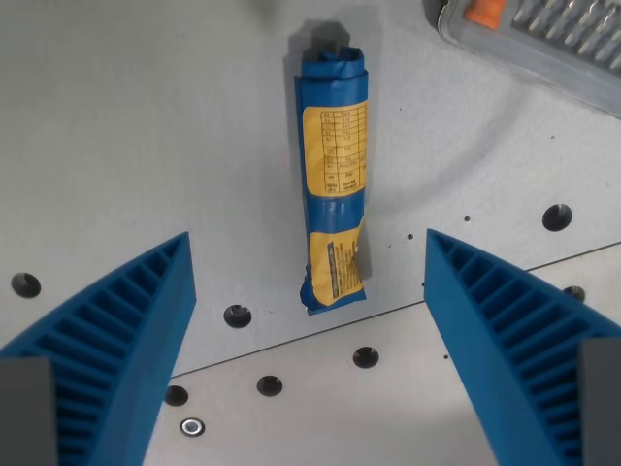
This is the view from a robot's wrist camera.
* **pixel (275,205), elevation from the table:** 0 in.
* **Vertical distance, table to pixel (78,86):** 0 in.
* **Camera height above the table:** 13 in.
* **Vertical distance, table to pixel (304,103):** 1 in.
